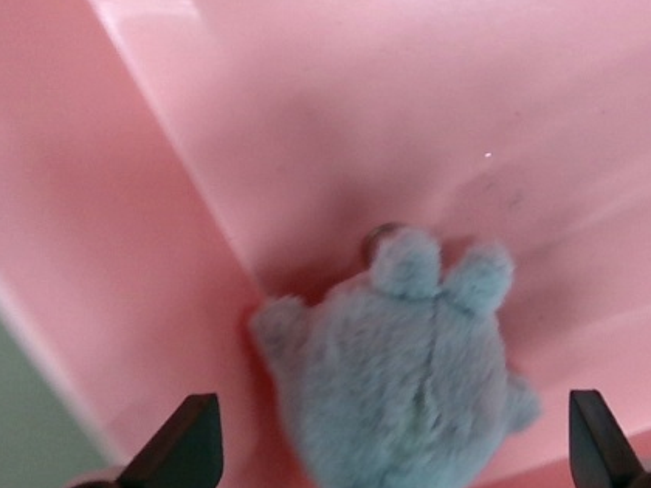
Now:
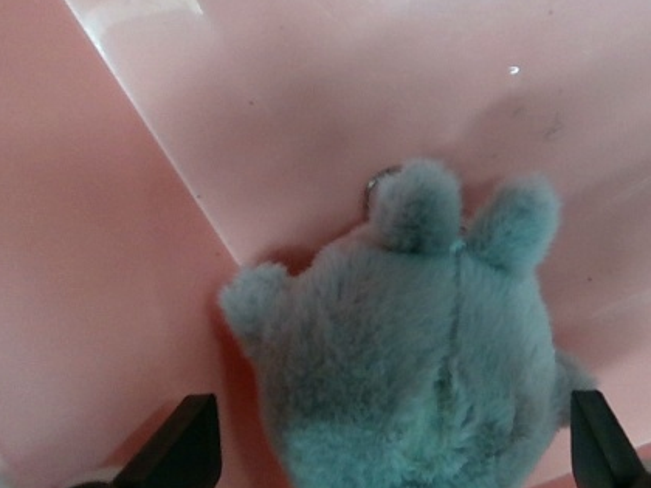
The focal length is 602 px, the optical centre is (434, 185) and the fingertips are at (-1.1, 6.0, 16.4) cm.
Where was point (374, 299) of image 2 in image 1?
[371, 333]
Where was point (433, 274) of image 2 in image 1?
[416, 316]
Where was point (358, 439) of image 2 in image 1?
[355, 436]
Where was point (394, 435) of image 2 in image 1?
[381, 434]
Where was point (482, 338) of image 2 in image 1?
[450, 365]
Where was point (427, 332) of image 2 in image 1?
[409, 359]
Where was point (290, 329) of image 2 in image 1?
[306, 351]
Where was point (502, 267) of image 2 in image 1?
[469, 311]
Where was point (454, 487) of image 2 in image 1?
[425, 473]
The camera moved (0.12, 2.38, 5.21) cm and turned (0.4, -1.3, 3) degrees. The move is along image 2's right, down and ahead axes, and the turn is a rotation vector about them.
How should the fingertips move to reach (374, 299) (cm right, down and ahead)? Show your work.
Match in image 1: (371, 333)
Lens distortion: small
Corrected for the turn = (371, 333) rotated by (-0.4, 1.3, -3) degrees = (393, 340)
Shift in y = 340 − 299 = 41 px
Pixels from centre = 340 − 185 = 155 px
Depth = (focal length × move down − pixels from centre × move ahead) / shift = (602 × 2.38 − 155 × 5.21) / 41 = (1432.76 − 807.55) / 41 = 625.21 / 41 = 15.2 cm
Right of the camera = (x − centre x) × depth / focal length = (374 − 434) × 15.2 / 602 = -1.5 cm
Down from the camera = (y − centre y) × depth / focal length = (299 − 185) × 15.2 / 602 = 2.9 cm
From the fingertips = (right, down, depth) − fingertips = (-1.5, 2.9, 15.2) − (-1.1, 6.0, 16.4) = (-0.4, -3.1, -1.2) cm
Between the fingers? no
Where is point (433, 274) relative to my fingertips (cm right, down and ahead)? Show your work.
Match in image 1: (416, 316)
Lens distortion: small
Corrected for the turn = (416, 316) rotated by (-0.4, 1.3, -3) degrees = (437, 321)
Shift in y = 321 − 274 = 47 px
Pixels from centre = 321 − 185 = 136 px
Depth = (focal length × move down − pixels from centre × move ahead) / shift = (602 × 2.38 − 136 × 5.21) / 47 = (1432.76 − 708.56) / 47 = 724.2 / 47 = 15.4 cm
Right of the camera = (x − centre x) × depth / focal length = (433 − 434) × 15.4 / 602 = 0.0 cm
Down from the camera = (y − centre y) × depth / focal length = (274 − 185) × 15.4 / 602 = 2.3 cm
From the fingertips = (right, down, depth) − fingertips = (0.0, 2.3, 15.4) − (-1.1, 6.0, 16.4) = (1.1, -3.7, -1.0) cm
Between the fingers? no
